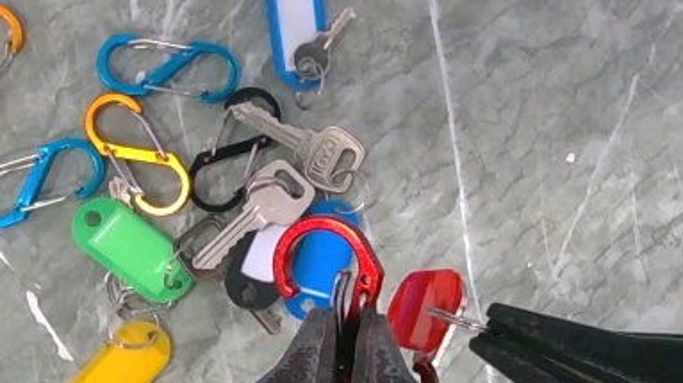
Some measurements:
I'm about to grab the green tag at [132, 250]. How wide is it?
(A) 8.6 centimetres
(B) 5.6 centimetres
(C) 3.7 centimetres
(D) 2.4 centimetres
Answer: (D) 2.4 centimetres
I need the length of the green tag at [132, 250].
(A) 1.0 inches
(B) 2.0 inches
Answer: (B) 2.0 inches
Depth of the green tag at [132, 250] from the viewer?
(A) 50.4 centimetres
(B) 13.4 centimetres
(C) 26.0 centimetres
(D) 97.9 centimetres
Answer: (C) 26.0 centimetres
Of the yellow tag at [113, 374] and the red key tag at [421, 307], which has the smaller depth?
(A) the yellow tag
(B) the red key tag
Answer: (B) the red key tag
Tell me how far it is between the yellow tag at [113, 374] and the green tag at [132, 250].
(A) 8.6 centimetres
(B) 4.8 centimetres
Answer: (B) 4.8 centimetres
